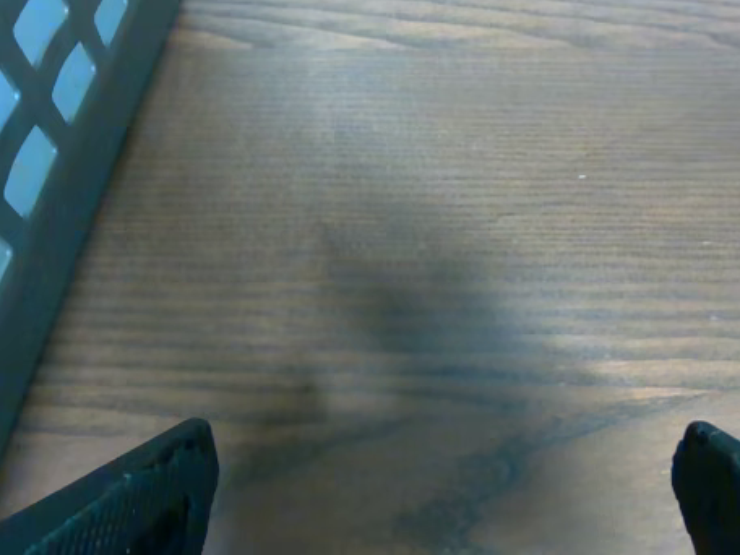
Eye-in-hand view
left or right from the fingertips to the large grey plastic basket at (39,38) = left
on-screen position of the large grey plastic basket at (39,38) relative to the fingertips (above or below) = above
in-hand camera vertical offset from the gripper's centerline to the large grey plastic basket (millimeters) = up: 65
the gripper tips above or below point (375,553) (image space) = above
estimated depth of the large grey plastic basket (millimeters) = 146
